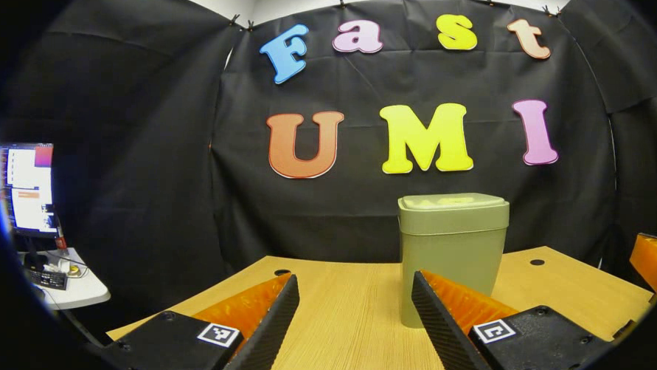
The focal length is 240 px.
viewer distance to the garbage bin at pixel (452, 255) = 0.312 m
3D distance between the desk at pixel (346, 342) and the garbage bin at pixel (452, 255) = 0.257 m
z offset the spot at (358, 14) from the desk at pixel (346, 342) = 0.498 m
the spot at (202, 201) range from camera = 0.824 m
range to the spot at (398, 355) = 0.281 m
farther of the spot at (327, 323) and the spot at (390, 149) = the spot at (390, 149)
the spot at (434, 144) camera distance = 0.759 m
straight-line distance the spot at (202, 201) to the spot at (278, 105) = 0.528 m
